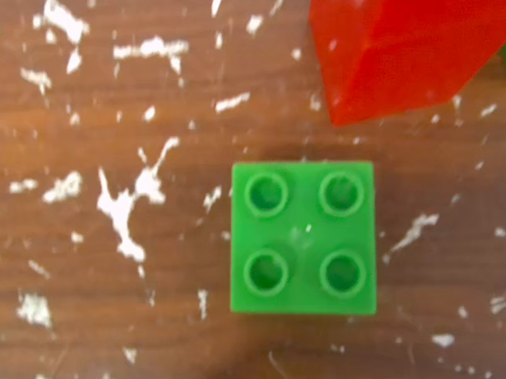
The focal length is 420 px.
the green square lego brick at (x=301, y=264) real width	1.2 inches.
